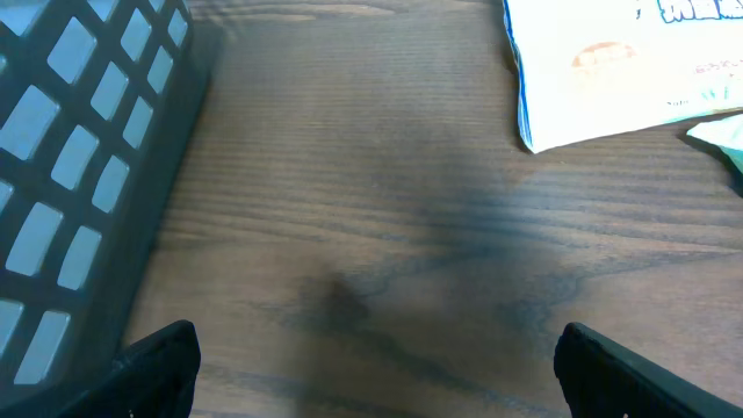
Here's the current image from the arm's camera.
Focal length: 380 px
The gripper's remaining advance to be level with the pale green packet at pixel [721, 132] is 11 centimeters.
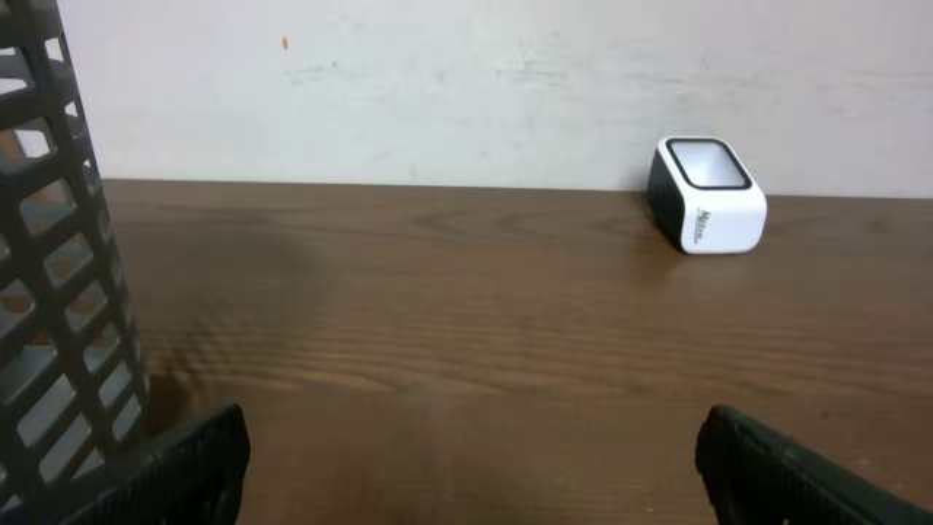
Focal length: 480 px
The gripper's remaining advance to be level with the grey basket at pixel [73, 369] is 8 centimeters.
